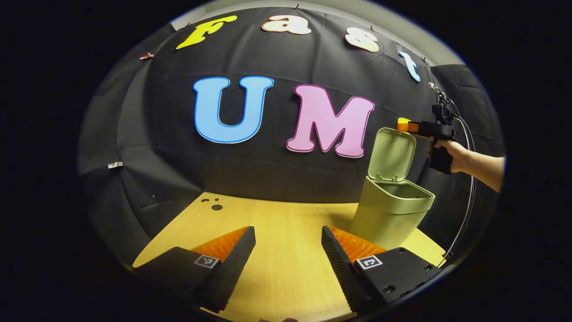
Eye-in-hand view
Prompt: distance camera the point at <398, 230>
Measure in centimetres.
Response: Approximately 27.1cm

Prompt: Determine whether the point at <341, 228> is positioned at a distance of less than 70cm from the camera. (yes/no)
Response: Yes

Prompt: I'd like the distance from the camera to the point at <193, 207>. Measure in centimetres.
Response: Approximately 53.1cm

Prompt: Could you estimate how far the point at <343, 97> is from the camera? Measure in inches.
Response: Approximately 18.3in

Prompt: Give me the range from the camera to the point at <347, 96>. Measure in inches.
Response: Approximately 18.1in

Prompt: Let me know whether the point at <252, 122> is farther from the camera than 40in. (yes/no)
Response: No

